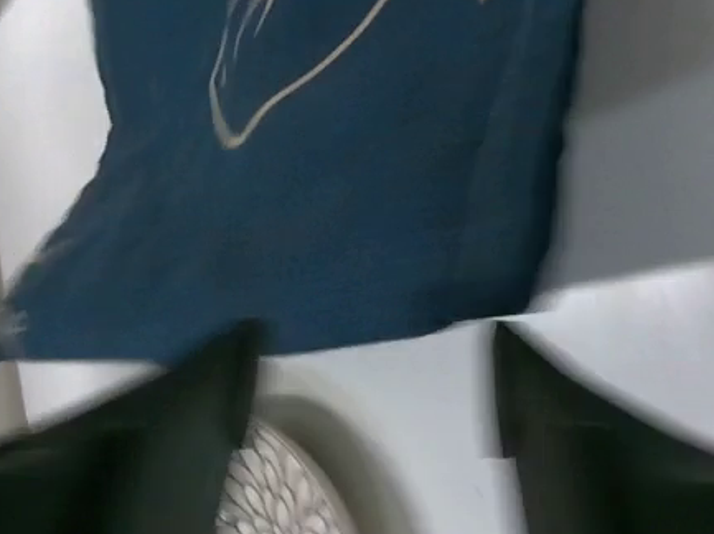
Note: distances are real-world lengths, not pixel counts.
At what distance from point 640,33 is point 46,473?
247 mm

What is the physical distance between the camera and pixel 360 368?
37.3cm

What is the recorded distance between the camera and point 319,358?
1.308 ft

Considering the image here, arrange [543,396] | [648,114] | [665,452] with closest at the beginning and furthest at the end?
[665,452] → [543,396] → [648,114]

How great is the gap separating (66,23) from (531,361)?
633 mm

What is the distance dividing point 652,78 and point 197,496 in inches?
8.65

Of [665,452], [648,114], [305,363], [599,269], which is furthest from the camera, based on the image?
[305,363]

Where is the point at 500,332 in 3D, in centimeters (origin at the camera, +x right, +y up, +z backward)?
(3.0, -1.3, -13.3)

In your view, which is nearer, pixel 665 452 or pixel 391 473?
pixel 665 452

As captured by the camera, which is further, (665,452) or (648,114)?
(648,114)

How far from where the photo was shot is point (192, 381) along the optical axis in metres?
0.106

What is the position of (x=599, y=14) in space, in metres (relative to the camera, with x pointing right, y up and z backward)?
(0.097, 0.101, -0.249)

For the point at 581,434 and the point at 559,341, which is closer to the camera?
the point at 581,434

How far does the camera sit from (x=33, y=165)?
71.2 centimetres

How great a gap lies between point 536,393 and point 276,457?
0.359 m

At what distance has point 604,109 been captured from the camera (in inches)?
9.90

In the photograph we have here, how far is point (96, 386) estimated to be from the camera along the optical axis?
2.147 ft

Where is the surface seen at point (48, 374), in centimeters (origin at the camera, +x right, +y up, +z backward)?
(-34.7, -12.2, -75.3)

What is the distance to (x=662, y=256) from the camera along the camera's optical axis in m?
0.242

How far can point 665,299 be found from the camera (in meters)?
0.243

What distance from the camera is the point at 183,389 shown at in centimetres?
10.2

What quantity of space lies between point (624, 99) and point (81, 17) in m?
0.515

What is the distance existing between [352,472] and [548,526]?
12.49 inches
